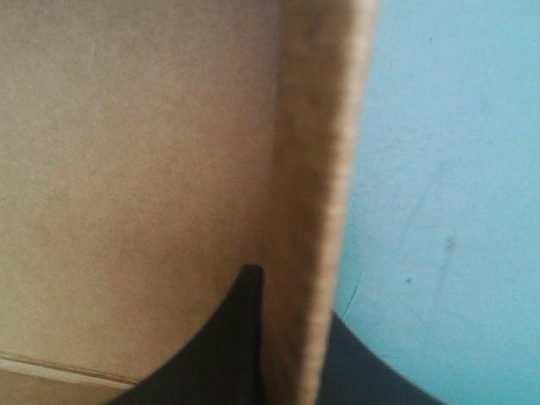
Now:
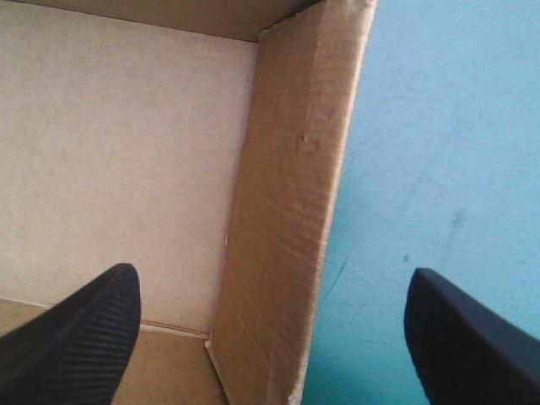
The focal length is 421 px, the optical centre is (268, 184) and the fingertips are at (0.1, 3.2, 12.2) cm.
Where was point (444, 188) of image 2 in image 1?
[435, 219]
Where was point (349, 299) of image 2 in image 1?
[362, 319]
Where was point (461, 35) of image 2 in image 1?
[436, 96]
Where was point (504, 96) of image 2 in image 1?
[477, 141]
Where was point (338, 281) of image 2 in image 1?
[352, 303]
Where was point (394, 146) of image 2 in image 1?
[389, 186]
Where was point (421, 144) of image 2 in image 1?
[412, 184]
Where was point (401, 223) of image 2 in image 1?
[401, 250]
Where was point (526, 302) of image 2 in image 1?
[520, 314]
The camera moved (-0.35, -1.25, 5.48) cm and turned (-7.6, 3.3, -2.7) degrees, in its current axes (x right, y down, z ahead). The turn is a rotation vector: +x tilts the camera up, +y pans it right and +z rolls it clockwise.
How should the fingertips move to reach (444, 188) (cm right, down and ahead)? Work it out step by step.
In image 1: (435, 219)
Lens distortion: small
Without the rotation = (435, 219) rotated by (7.6, -3.3, 2.7) degrees = (407, 170)
Parallax in x = 407 - 444 = -37 px
Pixels from centre = 407 - 268 = 139 px
Depth = (focal length * move right - pixels from centre * move ahead) / parallax = (421 * (-0.35) - 139 * 5.48) / (-37) = (-147.35 - 761.72) / (-37) = -909.07 / (-37) = 24.6 cm
Right of the camera = (x - centre x) * depth / focal length = (444 - 268) * 24.6 / 421 = 10.3 cm
Down from the camera = (y - centre y) * depth / focal length = (188 - 184) * 24.6 / 421 = 0.2 cm
Offset = (right, down, depth) - fingertips = (10.3, 0.2, 24.6) - (0.1, 3.2, 12.2) = (10.2, -3.0, 12.4) cm
Between the fingers? no
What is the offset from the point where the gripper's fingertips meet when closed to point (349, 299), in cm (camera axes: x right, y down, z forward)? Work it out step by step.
In image 1: (362, 319)
Lens distortion: small
Without the rotation = (362, 319) rotated by (7.6, -3.3, 2.7) degrees = (329, 262)
Parallax in y = 262 - 299 = -37 px
Pixels from centre = 262 - 184 = 78 px
Depth = (focal length * move down - pixels from centre * move ahead) / parallax = (421 * (-1.25) - 78 * 5.48) / (-37) = (-526.25 - 427.44) / (-37) = -953.69 / (-37) = 25.8 cm
Right of the camera = (x - centre x) * depth / focal length = (349 - 268) * 25.8 / 421 = 5.0 cm
Down from the camera = (y - centre y) * depth / focal length = (299 - 184) * 25.8 / 421 = 7.0 cm
Offset = (right, down, depth) - fingertips = (5.0, 7.0, 25.8) - (0.1, 3.2, 12.2) = (4.9, 3.8, 13.6) cm
Between the fingers? no
